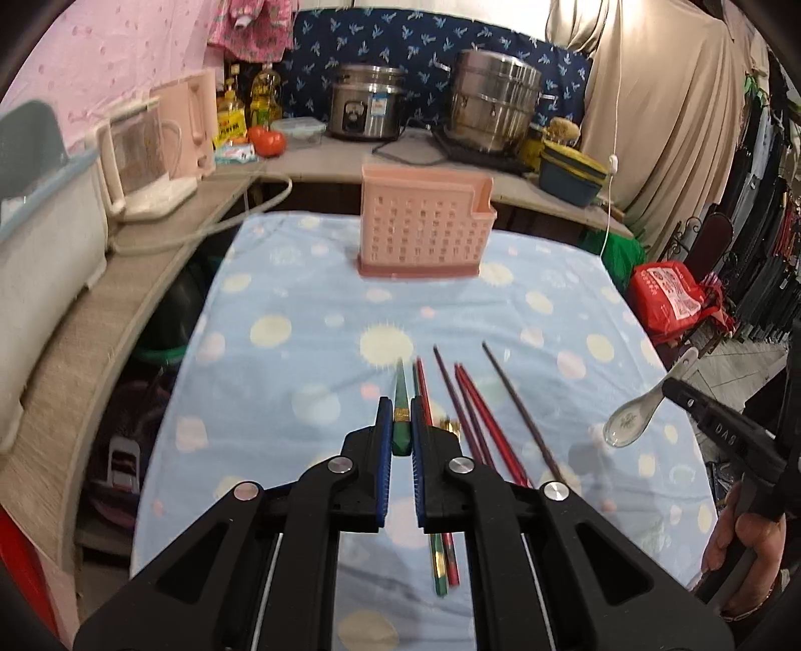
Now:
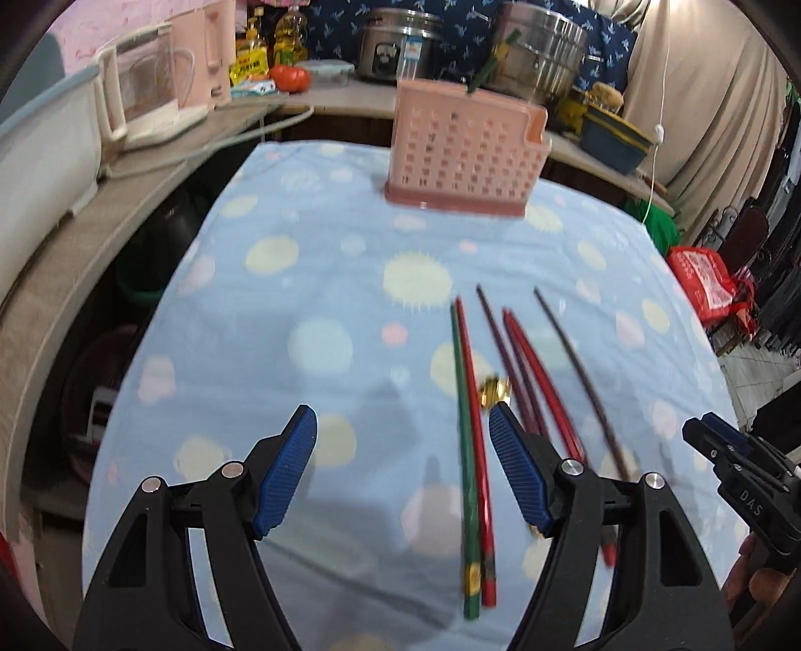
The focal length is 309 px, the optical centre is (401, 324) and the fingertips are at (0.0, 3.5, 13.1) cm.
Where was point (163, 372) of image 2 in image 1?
[196, 428]
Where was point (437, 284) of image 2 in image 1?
[402, 349]
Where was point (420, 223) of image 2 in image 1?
[387, 294]
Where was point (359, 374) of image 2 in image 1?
[345, 422]
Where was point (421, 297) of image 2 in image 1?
[389, 361]
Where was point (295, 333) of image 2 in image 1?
[296, 395]
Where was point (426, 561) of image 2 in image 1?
[404, 551]
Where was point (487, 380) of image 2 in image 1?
[440, 422]
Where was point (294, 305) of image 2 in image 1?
[293, 373]
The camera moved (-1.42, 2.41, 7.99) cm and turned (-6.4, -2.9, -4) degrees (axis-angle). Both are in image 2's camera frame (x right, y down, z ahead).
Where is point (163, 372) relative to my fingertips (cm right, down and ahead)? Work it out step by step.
In image 1: (196, 428)
Lens distortion: noticeable, but triangulation still works here
Without the rotation = (196, 428) rotated by (6.4, 2.9, 4) degrees = (218, 375)
Shift in x = 218 - 163 = 55 px
Pixels from centre = 218 - 401 = -183 px
Depth = (focal length * move right - pixels from centre * move ahead) / shift = (309 * (-1.42) - (-183) * 7.99) / 55 = (-438.78 - (-1462.17)) / 55 = 1023.39 / 55 = 18.6 cm
Right of the camera ~ -18.5 cm
Down from the camera ~ 3.7 cm
From the fingertips = (right, down, depth) - fingertips = (-18.5, 3.7, 18.6) - (0.0, 3.5, 13.1) = (-18.5, 0.2, 5.5) cm
If I closed now, would that point be between the fingertips? no
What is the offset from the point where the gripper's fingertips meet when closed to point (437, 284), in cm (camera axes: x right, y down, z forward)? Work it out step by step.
In image 1: (402, 349)
Lens distortion: small
Without the rotation = (402, 349) rotated by (6.4, 2.9, 4) degrees = (417, 315)
Shift in y = 315 - 284 = 31 px
Pixels from centre = 315 - 324 = -9 px
Depth = (focal length * move down - pixels from centre * move ahead) / shift = (309 * 2.41 - (-9) * 7.99) / 31 = (744.69 - (-71.91)) / 31 = 816.6 / 31 = 26.3 cm
Right of the camera = (x - centre x) * depth / focal length = (437 - 401) * 26.3 / 309 = 3.1 cm
Down from the camera = (y - centre y) * depth / focal length = (284 - 324) * 26.3 / 309 = -3.4 cm
From the fingertips = (right, down, depth) - fingertips = (3.1, -3.4, 26.3) - (0.0, 3.5, 13.1) = (3.1, -6.9, 13.2) cm
If I closed now, would that point be between the fingertips? no
